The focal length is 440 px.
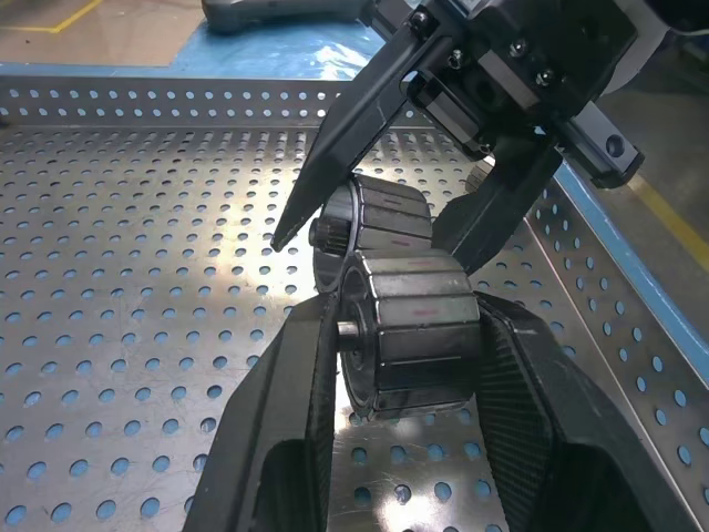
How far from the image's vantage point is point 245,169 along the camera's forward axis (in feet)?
1.00

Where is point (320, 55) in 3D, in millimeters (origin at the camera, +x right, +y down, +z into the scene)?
(-41, -242, 489)

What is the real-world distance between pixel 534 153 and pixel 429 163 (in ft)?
0.62

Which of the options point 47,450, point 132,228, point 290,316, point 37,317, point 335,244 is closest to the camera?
point 290,316

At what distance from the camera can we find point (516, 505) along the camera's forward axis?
68mm

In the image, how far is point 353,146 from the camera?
0.409 ft

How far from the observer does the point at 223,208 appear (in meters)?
0.27

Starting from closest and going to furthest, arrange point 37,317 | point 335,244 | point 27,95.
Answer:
point 335,244 → point 37,317 → point 27,95

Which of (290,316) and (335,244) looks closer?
(290,316)

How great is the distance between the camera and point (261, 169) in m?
0.31

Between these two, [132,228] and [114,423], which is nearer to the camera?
[114,423]

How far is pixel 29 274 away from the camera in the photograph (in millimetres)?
222

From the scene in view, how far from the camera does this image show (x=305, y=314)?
85 millimetres

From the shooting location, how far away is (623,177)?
0.406 feet

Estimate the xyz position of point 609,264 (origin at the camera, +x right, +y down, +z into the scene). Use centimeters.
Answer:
(12.3, -0.2, 20.8)

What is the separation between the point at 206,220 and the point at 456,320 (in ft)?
0.69

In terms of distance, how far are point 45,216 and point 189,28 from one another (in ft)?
1.37

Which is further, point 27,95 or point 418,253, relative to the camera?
point 27,95

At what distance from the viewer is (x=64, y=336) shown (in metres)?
0.19

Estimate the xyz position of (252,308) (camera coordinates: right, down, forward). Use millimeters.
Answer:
(-50, 20, 209)

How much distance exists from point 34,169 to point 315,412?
0.33 meters

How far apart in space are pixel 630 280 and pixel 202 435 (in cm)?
19.6

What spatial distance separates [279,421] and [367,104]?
0.305 ft
